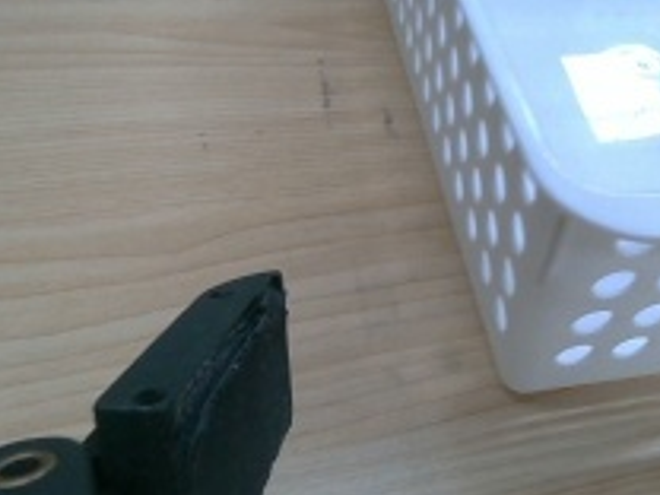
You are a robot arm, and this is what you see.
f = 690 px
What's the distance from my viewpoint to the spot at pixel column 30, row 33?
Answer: 11.1 in
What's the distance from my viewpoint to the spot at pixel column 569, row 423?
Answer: 6.7 in
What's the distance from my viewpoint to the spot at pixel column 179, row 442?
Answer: 2.7 in
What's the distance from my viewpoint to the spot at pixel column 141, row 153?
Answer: 9.4 in
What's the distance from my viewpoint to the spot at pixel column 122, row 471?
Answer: 2.7 in
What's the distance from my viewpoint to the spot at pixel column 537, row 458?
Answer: 6.5 in
